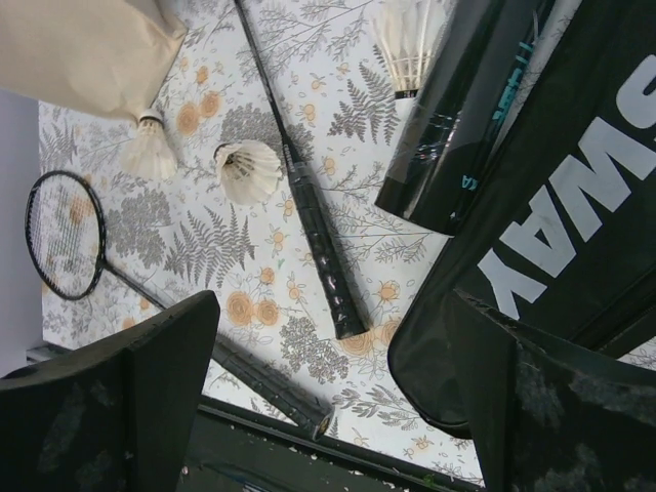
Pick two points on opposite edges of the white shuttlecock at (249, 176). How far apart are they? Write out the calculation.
Physical size ~ 6.3 cm
Endpoints: (243, 141), (255, 202)
Apparent size = sqrt((255 - 243)**2 + (202 - 141)**2) = 62 px
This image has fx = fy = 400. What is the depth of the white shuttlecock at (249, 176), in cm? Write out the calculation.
Distance = focal length * physical size / apparent size = 400 * 6.3 / 62 = 40.6 cm
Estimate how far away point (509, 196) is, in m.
0.299
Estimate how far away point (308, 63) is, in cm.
39.5
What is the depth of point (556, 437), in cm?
7.5
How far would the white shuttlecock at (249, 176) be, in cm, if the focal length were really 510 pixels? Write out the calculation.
Distance = focal length * physical size / apparent size = 510 * 6.3 / 62 = 51.8 cm
